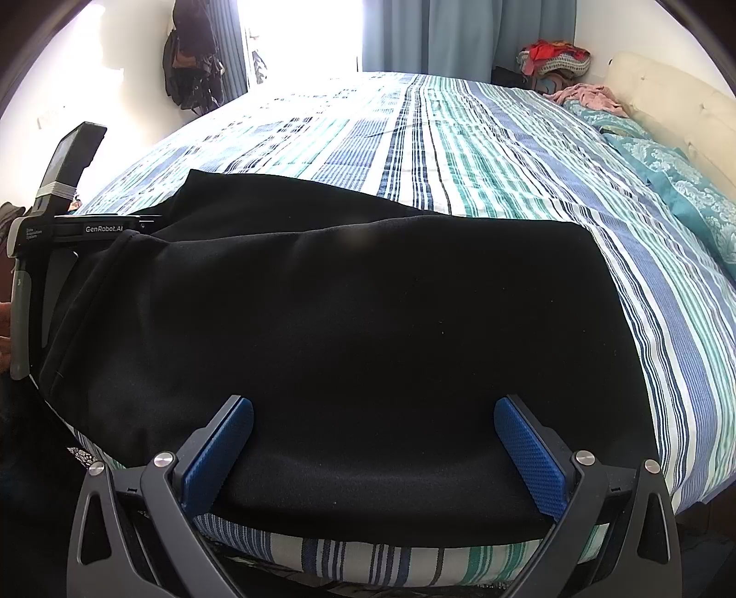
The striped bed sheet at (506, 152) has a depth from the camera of 36.0 cm.
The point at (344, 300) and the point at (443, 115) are 59.2 cm apart.
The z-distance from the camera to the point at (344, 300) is 12.8 cm.
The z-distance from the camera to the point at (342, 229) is 14.3 cm.
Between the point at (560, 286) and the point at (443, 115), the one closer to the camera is the point at (560, 286).
